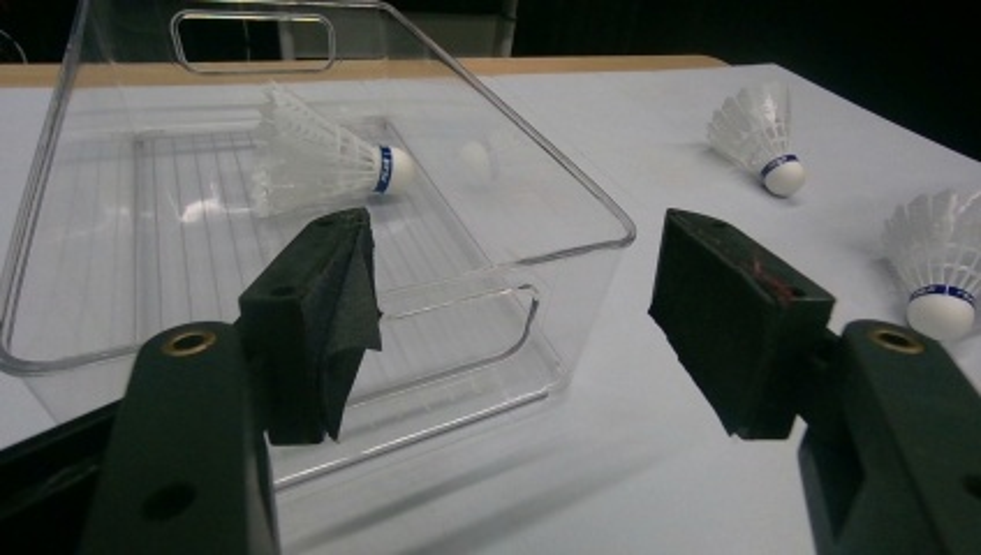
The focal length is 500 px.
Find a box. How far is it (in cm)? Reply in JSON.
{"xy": [144, 243], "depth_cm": 23.2}
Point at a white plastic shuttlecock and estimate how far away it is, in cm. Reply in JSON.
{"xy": [931, 234], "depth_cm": 27.2}
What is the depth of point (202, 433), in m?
0.056
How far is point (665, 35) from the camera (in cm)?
119.6
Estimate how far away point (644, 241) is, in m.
0.294
